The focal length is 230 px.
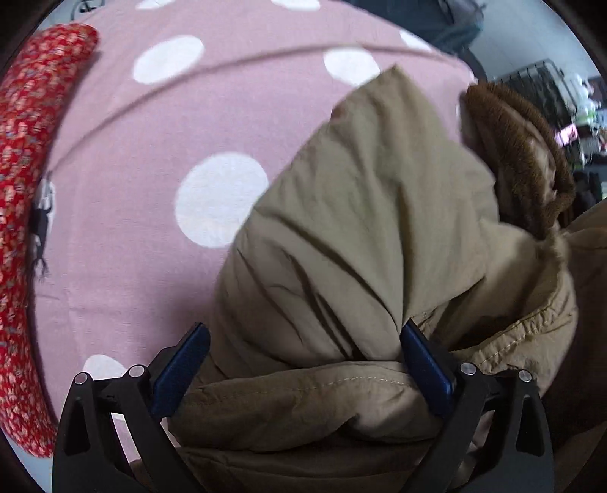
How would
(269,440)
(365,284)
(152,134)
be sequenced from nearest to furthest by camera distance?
(269,440)
(365,284)
(152,134)

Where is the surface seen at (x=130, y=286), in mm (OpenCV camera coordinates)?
(-120, 25, 128)

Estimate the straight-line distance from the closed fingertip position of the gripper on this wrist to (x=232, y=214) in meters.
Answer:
0.078

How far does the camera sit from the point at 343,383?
0.253 feet

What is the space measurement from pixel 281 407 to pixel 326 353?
40 millimetres

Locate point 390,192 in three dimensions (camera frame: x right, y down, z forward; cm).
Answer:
(4.7, -3.1, 11.5)

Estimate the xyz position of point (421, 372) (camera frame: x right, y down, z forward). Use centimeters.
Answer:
(4.9, 5.0, 7.7)

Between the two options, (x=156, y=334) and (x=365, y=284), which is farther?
(x=156, y=334)

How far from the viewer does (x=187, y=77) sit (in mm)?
136

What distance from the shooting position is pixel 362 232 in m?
0.112

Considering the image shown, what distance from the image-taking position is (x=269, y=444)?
6.6cm

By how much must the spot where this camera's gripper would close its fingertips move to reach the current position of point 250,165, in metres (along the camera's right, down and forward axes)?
(-0.036, -0.095, 0.023)

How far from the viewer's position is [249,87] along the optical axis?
0.151 meters

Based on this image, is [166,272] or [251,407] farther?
[166,272]

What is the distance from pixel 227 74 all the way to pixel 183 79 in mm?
39

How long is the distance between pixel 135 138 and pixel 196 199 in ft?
0.247

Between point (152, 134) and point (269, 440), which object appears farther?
point (152, 134)

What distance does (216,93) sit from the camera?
0.144 m

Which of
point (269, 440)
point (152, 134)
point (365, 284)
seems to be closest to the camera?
point (269, 440)

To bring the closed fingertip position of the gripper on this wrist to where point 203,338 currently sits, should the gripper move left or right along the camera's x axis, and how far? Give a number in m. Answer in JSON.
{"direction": "left", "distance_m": 0.048}

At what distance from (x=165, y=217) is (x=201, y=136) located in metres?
0.065

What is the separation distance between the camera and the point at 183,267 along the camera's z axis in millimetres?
141

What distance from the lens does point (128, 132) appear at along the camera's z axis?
12.3 centimetres

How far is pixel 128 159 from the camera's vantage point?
125 millimetres

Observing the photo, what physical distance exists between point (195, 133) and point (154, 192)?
5.2 centimetres

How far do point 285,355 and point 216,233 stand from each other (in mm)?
90

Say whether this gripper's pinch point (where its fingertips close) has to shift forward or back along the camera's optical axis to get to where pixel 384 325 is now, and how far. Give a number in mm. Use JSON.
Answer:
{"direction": "back", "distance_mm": 30}
